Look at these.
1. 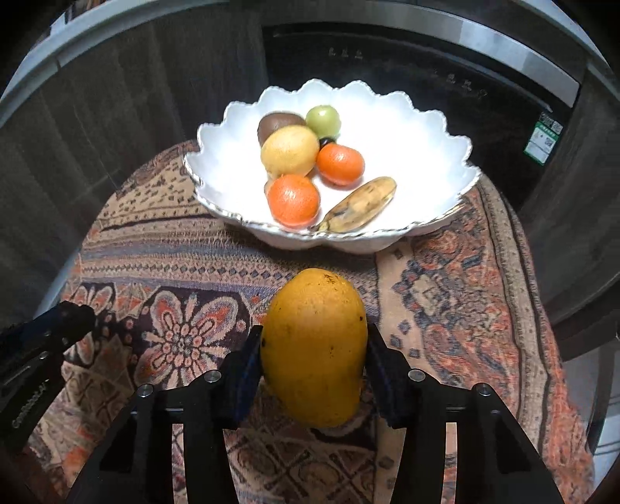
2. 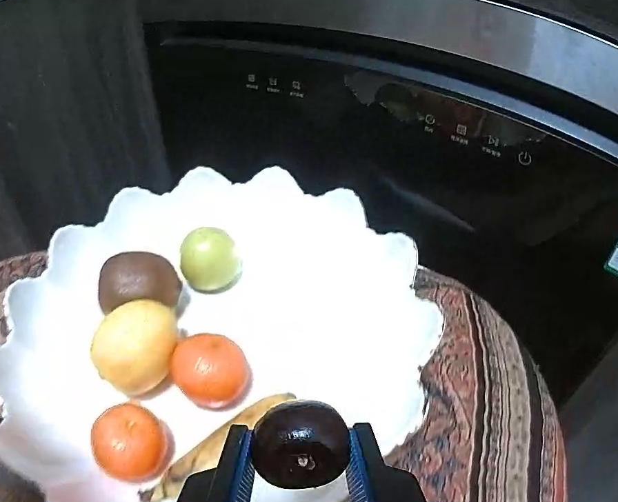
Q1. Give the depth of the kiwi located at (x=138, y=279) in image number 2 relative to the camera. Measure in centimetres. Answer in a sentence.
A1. In camera coordinates, the kiwi located at (x=138, y=279) in image number 2 has a depth of 27.5 cm.

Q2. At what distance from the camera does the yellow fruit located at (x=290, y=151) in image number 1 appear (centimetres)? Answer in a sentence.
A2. The estimated depth of the yellow fruit located at (x=290, y=151) in image number 1 from the camera is 20.2 cm.

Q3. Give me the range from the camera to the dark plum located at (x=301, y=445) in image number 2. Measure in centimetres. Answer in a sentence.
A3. The dark plum located at (x=301, y=445) in image number 2 lies at roughly 10.2 cm from the camera.

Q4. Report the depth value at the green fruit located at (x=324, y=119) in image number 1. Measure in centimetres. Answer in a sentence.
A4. Along the camera's viewing axis, the green fruit located at (x=324, y=119) in image number 1 is 25.6 cm out.

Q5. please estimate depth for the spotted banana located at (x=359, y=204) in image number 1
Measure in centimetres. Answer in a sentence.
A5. The spotted banana located at (x=359, y=204) in image number 1 is at a depth of 18.4 cm.

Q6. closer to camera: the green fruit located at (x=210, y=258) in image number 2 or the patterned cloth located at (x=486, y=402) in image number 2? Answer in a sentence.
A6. Weighing the green fruit located at (x=210, y=258) in image number 2 against the patterned cloth located at (x=486, y=402) in image number 2 for camera distance, the nearer is the patterned cloth.

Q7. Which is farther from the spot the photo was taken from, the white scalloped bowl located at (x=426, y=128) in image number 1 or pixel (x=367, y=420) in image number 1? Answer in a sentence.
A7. Of the pair the white scalloped bowl located at (x=426, y=128) in image number 1 and pixel (x=367, y=420) in image number 1, the one farther out is the white scalloped bowl located at (x=426, y=128) in image number 1.

